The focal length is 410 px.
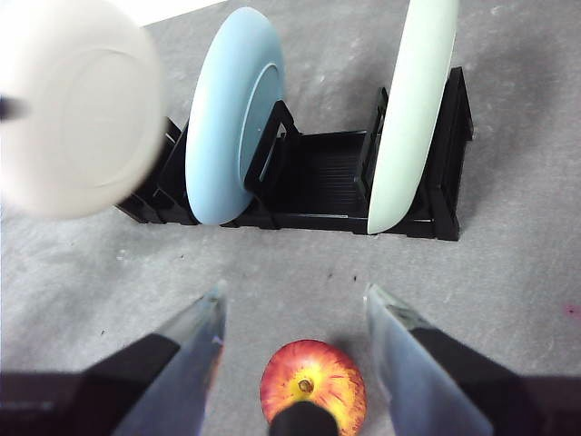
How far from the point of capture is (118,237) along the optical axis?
21.86 inches

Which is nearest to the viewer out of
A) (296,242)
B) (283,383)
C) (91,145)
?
(283,383)

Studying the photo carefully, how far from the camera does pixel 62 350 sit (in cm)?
48.7

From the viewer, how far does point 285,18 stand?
658mm

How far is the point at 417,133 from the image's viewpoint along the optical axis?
0.757 ft

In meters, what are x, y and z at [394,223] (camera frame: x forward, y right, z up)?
(0.290, 0.069, -0.005)

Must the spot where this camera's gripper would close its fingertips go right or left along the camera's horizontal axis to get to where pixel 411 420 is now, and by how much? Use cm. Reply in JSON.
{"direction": "right", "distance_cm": 2.7}

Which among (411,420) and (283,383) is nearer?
(411,420)

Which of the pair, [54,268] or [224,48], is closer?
[224,48]

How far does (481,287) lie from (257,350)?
0.652 ft

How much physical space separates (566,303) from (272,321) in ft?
0.766

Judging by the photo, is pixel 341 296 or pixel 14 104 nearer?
pixel 14 104

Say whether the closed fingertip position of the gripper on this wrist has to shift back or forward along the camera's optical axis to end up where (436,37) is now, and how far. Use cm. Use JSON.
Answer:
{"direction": "forward", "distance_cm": 8.2}

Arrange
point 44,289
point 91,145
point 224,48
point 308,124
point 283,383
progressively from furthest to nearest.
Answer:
1. point 44,289
2. point 308,124
3. point 91,145
4. point 224,48
5. point 283,383

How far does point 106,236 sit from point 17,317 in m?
0.163

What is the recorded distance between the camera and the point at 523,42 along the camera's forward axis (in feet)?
1.366

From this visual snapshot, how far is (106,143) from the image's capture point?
0.359 meters

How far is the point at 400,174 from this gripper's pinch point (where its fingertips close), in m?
0.135

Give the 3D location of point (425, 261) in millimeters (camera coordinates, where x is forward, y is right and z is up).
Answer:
(345, 107, -37)

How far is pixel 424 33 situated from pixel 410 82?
0.082 ft

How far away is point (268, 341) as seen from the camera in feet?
1.219

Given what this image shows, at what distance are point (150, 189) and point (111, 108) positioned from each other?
0.169 meters

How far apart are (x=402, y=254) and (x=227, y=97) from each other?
7.70 inches

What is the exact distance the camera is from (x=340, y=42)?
0.559m

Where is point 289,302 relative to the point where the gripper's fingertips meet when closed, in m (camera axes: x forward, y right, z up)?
(0.249, -0.008, -0.055)

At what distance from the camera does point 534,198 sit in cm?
33.0

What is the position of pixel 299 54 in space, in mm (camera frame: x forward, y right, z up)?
(587, 2, 232)
